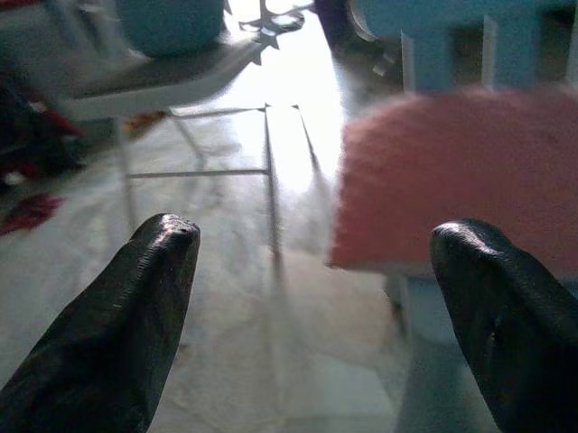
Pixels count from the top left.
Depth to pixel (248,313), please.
roughly 75.0 centimeters
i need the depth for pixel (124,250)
roughly 7.9 centimeters
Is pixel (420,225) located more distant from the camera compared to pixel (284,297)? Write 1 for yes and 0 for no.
0
